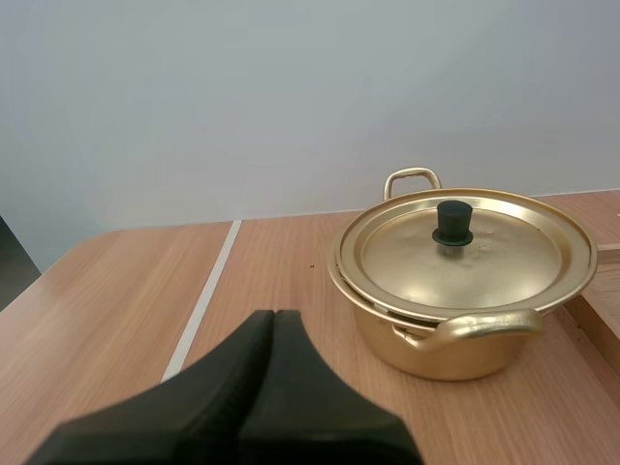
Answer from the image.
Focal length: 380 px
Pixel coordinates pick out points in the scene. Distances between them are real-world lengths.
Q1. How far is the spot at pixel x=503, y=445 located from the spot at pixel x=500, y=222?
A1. 15.5 centimetres

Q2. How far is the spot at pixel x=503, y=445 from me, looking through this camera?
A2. 21.7 centimetres

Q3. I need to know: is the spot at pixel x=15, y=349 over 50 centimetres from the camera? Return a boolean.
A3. false

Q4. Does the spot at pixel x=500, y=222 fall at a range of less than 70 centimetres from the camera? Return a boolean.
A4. true

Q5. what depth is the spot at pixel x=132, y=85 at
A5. 41.1 centimetres

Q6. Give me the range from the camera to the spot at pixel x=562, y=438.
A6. 21.7 centimetres

